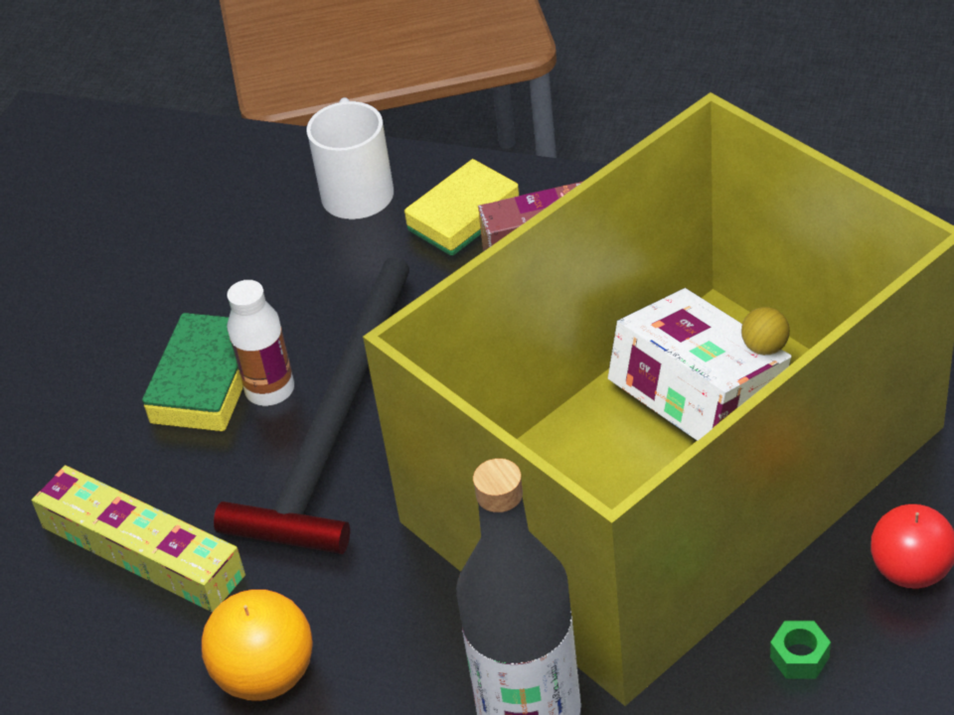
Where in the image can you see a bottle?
(515,608)

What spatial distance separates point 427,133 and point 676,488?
1.98m

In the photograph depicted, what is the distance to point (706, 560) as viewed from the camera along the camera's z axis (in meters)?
1.40

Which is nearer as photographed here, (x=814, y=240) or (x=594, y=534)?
(x=594, y=534)

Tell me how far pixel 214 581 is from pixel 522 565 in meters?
0.36

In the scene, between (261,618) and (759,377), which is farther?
(759,377)

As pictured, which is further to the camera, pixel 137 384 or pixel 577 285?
pixel 137 384

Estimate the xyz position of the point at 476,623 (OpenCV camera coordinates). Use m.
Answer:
(0.000, 0.177, 1.268)

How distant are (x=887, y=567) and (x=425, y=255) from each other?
56.1cm

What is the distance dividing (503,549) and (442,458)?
209 mm

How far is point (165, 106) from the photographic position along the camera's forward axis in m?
3.34

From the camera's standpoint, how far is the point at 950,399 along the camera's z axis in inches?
63.40

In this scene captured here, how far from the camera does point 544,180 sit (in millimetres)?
1856

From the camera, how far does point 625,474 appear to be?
1.58 meters

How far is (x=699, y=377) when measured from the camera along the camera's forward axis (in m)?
1.55

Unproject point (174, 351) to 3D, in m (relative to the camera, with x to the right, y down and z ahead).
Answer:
(-0.270, -0.006, 1.697)

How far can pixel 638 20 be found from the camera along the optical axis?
3.38 meters

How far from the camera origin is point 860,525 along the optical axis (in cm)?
152.7
